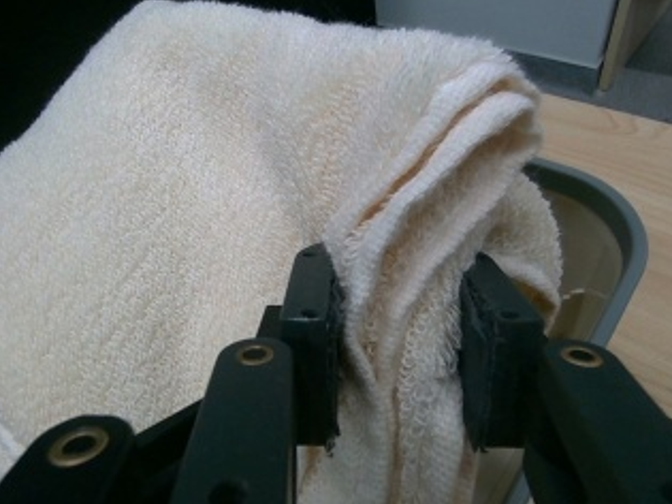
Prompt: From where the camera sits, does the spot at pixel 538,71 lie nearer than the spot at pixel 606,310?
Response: no

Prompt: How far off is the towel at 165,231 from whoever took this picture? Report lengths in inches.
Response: 5.4

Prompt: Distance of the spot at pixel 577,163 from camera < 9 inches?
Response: no

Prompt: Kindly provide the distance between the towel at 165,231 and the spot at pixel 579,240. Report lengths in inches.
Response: 6.0

